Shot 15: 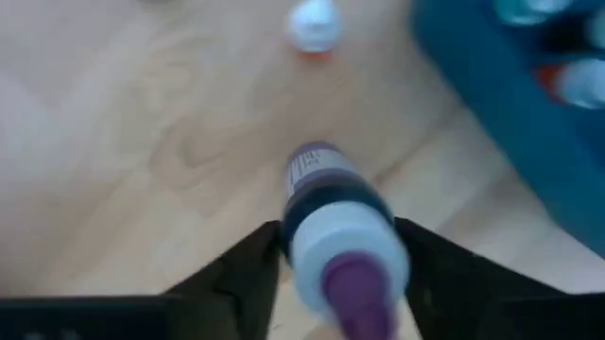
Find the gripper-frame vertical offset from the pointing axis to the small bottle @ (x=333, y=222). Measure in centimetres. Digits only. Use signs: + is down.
-2.1
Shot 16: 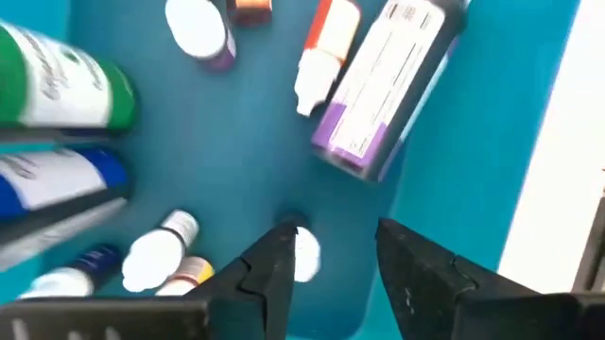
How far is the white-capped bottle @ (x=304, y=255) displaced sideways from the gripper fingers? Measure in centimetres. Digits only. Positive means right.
-1.0
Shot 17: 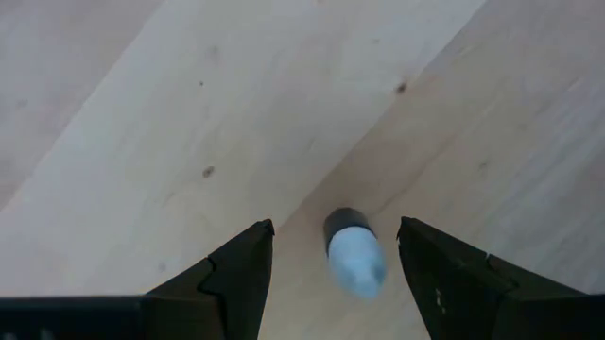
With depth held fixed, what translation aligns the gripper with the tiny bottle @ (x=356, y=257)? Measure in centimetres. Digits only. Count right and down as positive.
(+0.6, +0.0)
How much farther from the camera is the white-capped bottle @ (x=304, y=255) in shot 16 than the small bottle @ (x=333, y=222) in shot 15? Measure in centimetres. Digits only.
5.4
